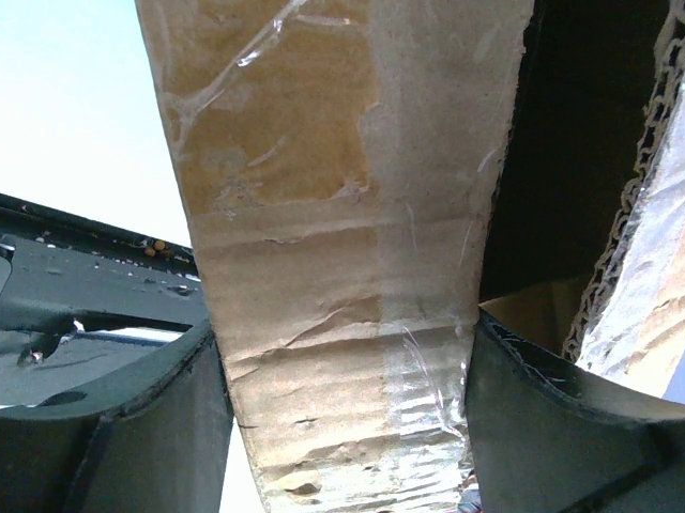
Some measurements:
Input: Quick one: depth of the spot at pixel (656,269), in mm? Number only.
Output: 116
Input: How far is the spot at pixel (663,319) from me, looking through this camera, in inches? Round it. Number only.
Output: 5
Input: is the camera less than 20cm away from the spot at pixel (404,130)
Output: yes
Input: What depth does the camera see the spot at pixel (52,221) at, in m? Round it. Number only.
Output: 0.27
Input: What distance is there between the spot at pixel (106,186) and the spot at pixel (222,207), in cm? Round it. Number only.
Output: 22
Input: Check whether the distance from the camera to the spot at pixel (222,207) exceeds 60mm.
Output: yes
